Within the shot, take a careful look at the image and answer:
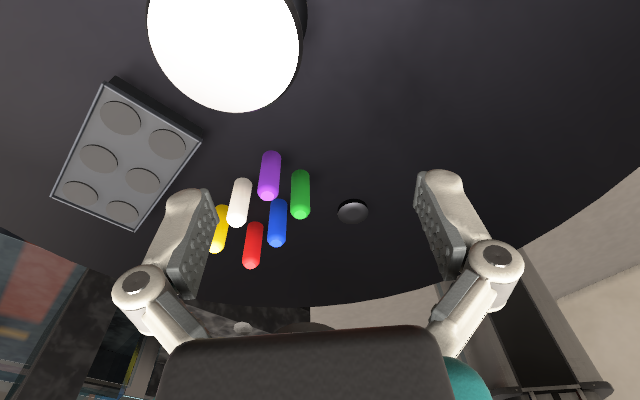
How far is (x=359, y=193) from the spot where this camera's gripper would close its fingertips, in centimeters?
44.9

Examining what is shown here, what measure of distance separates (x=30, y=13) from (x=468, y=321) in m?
0.509

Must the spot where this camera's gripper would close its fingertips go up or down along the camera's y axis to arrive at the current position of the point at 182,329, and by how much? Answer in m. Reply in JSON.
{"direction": "down", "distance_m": 0.031}

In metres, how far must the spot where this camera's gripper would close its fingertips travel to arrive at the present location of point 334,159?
0.401

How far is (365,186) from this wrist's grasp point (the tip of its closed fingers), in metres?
0.441

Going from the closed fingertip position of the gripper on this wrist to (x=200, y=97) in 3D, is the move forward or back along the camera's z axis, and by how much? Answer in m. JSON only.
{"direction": "forward", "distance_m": 0.205}

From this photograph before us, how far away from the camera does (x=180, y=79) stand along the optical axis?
313 millimetres

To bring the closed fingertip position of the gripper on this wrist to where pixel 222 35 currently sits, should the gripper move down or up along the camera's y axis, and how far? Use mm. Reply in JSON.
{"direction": "up", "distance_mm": 137}

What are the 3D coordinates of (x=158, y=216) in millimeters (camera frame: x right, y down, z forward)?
(-276, 28, 583)

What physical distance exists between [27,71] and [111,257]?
360 mm

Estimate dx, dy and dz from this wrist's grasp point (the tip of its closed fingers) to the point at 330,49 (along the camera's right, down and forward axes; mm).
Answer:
(15, -178, 287)

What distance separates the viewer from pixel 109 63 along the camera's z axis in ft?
1.342

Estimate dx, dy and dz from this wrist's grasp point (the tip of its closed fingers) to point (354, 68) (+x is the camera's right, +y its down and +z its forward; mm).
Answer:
(45, -161, 304)

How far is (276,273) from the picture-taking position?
706mm

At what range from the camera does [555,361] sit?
0.836 meters

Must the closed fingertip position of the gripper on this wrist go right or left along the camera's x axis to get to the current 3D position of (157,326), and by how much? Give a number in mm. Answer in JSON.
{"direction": "left", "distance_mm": 36}

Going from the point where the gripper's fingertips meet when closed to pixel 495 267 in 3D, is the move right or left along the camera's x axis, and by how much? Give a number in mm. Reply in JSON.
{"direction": "right", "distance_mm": 45}

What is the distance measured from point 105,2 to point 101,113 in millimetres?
123

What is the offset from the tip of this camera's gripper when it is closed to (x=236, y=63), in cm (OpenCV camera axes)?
(-7.2, -12.0, 18.5)

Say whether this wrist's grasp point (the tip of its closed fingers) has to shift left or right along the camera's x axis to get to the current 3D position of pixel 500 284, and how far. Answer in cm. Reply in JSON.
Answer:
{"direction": "right", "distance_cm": 4.6}
